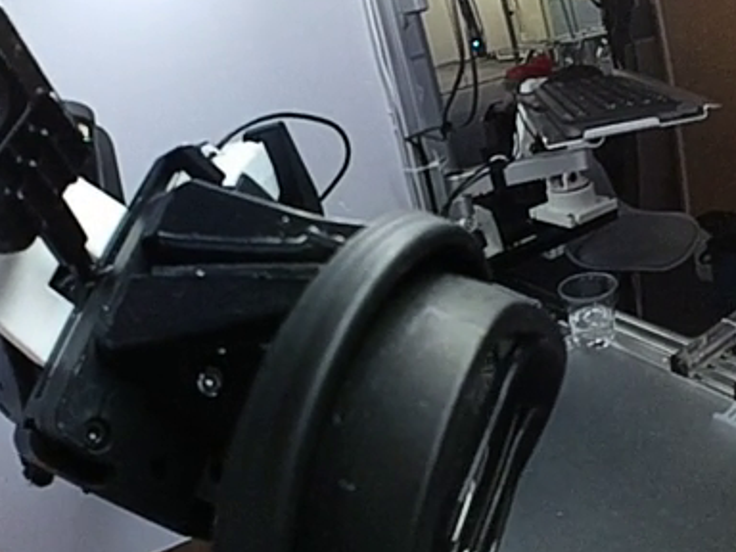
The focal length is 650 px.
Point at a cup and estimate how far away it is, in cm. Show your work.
Location: (587, 294)
Opposite edges: (566, 310), (614, 310)
Apparent size = 614 − 566 = 48 px
Real size ≈ 7.5 cm
Depth = focal length × real size ÷ apparent size = 650 × 7.5 ÷ 48 = 101.6 cm
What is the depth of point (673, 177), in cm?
294.7
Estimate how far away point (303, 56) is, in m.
0.737
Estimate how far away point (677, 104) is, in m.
0.594
